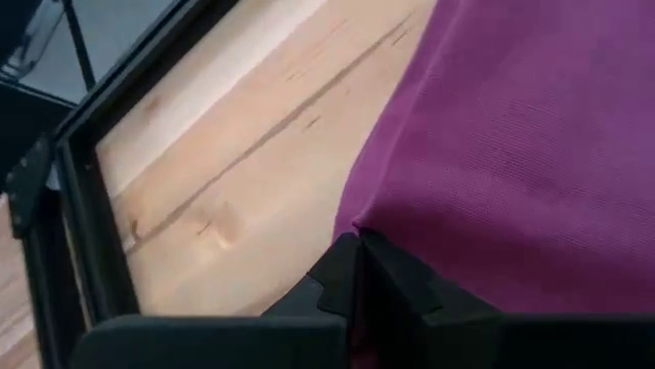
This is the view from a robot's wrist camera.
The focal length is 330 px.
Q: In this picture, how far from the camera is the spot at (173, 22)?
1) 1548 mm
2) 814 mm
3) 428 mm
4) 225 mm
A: 4
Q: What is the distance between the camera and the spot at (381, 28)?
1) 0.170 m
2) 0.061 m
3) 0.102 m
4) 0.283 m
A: 1
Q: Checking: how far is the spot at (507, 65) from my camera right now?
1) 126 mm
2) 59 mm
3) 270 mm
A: 1
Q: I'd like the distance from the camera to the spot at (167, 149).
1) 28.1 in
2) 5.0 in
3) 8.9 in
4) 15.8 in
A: 3
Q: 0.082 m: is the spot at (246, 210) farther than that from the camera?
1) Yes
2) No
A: 1
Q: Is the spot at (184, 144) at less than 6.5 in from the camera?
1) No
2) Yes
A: 1
